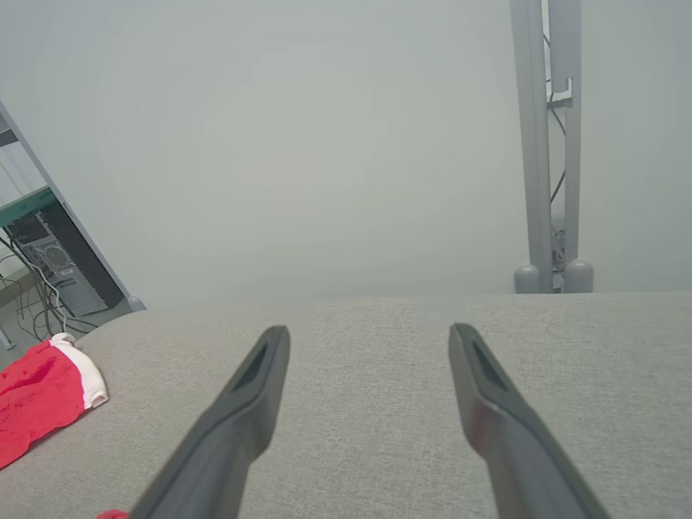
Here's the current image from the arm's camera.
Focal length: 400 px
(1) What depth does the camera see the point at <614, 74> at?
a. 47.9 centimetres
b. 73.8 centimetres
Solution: a.
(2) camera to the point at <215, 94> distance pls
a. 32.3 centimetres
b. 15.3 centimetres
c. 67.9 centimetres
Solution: c.
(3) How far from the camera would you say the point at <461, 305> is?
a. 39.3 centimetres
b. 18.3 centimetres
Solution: a.
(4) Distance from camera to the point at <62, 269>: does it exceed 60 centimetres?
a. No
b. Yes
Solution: b.
